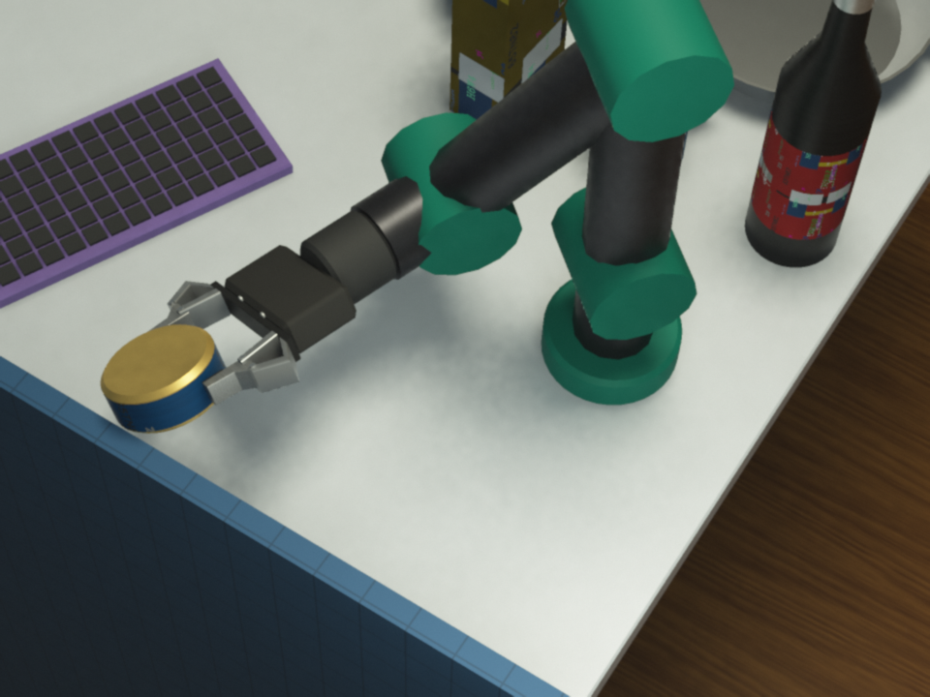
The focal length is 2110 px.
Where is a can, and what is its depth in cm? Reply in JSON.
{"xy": [161, 378], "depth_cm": 144.7}
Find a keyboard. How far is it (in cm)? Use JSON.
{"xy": [129, 176], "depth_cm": 170.8}
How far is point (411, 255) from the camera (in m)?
1.519
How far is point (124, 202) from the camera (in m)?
1.691
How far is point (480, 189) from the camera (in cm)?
148.0
